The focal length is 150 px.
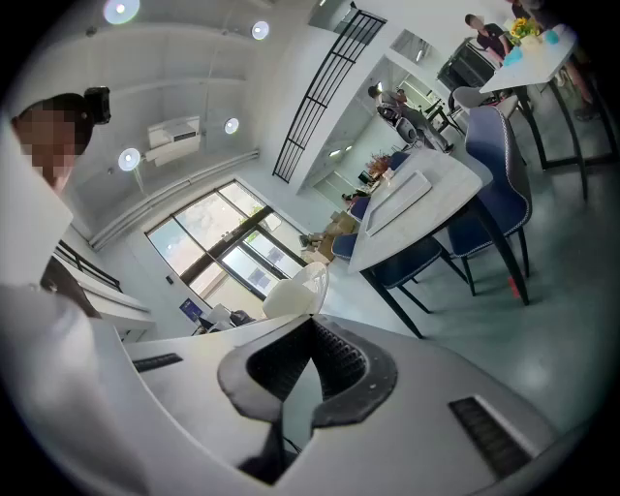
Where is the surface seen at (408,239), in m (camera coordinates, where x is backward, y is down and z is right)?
(-0.433, -0.012, 0.315)

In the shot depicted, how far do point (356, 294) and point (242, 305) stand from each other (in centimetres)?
272.3

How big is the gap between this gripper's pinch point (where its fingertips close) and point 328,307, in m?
2.88

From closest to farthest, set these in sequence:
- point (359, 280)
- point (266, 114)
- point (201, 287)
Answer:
point (359, 280) < point (201, 287) < point (266, 114)

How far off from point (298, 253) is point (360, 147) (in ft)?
16.55

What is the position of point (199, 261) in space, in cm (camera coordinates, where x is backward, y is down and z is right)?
(-323.2, 45.9, -291.5)

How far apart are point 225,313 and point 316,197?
4.90 meters

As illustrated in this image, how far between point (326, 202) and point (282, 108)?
372.5 cm

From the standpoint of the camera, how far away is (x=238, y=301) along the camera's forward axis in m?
3.29

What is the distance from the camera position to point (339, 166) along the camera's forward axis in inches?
241.96

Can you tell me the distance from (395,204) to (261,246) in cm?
396.9

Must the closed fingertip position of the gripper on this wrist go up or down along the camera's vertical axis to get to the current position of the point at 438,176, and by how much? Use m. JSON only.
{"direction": "up", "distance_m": 0.329}

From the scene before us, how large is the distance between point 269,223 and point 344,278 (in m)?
2.94

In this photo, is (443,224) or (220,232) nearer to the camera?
(443,224)

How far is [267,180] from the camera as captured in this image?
16.572 ft

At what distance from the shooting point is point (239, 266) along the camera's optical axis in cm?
366.2

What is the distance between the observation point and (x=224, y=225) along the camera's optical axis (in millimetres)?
3940

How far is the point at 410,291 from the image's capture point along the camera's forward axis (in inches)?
44.23

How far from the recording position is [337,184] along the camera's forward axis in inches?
239.56

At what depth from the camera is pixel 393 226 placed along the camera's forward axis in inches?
23.08

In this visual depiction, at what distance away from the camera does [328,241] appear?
4.10 metres

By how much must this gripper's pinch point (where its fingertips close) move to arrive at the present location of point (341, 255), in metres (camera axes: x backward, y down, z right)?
(-0.732, 0.016, 0.176)

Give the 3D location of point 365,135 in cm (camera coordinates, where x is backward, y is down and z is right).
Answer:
(-495.5, -436.6, 215.5)

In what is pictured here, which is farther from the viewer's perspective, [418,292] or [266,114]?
[266,114]

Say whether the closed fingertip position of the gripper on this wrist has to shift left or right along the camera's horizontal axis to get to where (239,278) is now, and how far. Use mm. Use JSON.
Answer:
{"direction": "left", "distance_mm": 1871}

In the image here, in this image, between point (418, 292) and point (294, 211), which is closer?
point (418, 292)

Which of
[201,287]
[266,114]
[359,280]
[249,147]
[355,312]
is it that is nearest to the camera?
[355,312]
